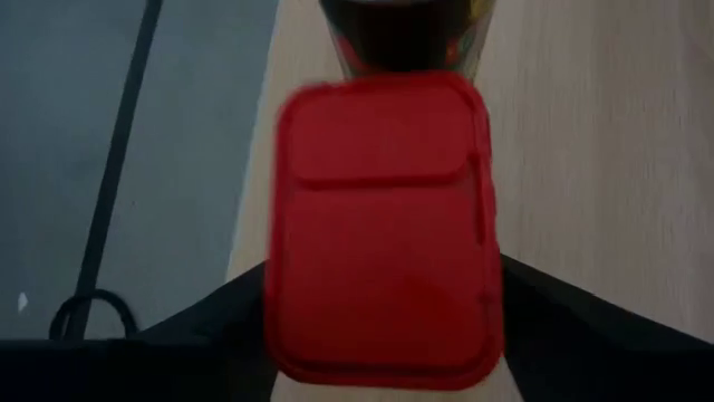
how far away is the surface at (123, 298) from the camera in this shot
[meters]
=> Around 1.087 meters.
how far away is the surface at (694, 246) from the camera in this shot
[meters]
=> Around 0.127 meters.
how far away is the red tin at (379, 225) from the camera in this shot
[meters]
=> Around 0.064 meters.
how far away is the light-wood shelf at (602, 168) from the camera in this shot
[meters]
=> Around 0.137 meters.
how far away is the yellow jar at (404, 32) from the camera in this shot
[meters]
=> Around 0.073 meters.
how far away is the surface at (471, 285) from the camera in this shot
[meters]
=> Around 0.061 meters.
